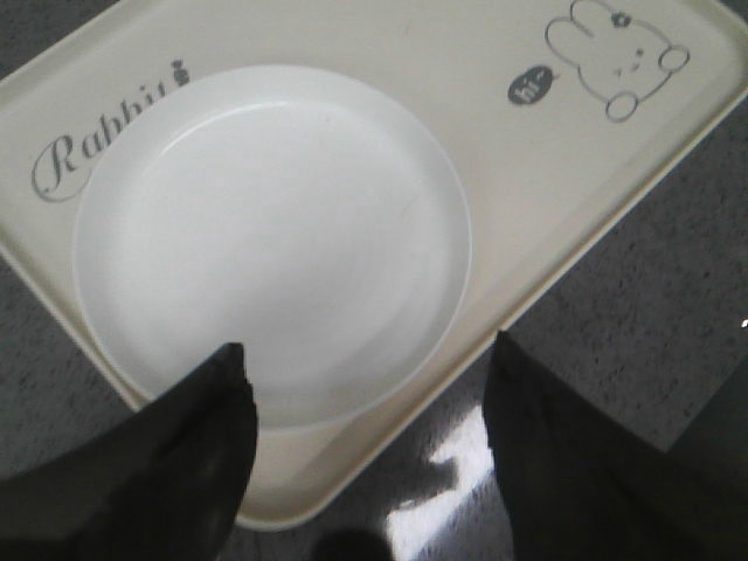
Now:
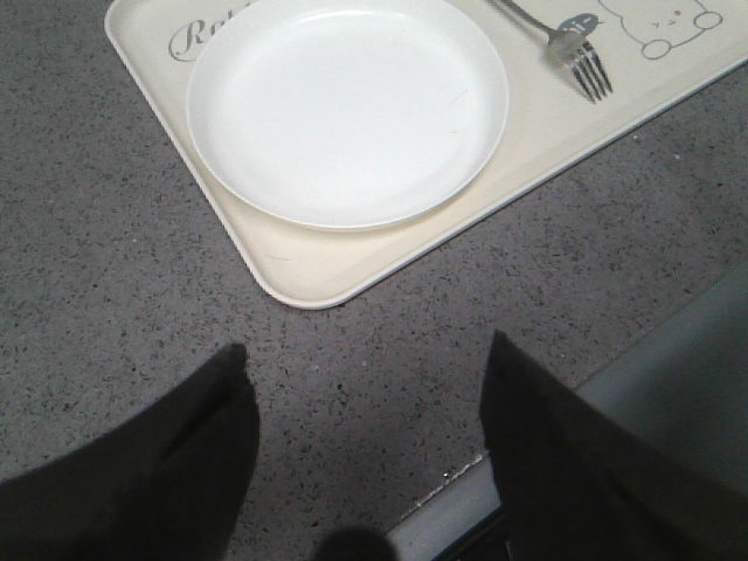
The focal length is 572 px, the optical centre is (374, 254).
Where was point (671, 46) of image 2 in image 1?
[637, 100]
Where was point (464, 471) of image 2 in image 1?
out of view
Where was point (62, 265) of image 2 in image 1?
out of view
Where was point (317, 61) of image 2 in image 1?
[233, 177]
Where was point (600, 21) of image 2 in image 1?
[555, 75]
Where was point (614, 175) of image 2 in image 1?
[595, 281]
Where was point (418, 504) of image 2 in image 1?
out of view
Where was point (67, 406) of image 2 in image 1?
out of view
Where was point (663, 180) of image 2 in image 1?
[647, 278]
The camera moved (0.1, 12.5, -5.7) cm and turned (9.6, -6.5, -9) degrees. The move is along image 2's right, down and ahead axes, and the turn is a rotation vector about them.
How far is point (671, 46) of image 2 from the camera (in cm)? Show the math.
Match in image 1: (637, 100)
Lens distortion: small
Corrected for the turn = (637, 100) rotated by (-9.6, 6.5, 9) degrees = (727, 242)
Parallax in y = 242 − 46 = 196 px
Pixels from centre = 242 − 254 = -12 px
Depth = (focal length × move down − pixels from centre × move ahead) ÷ parallax = (572 × 12.5 − (-12) × (-5.7)) ÷ 196 = (7150 − 68.4) ÷ 196 = 7081.6 ÷ 196 = 36.1 cm
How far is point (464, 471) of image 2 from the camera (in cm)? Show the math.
Match in image 1: out of view, so can't triangulate
Depth by eye ≈ 25.6 cm
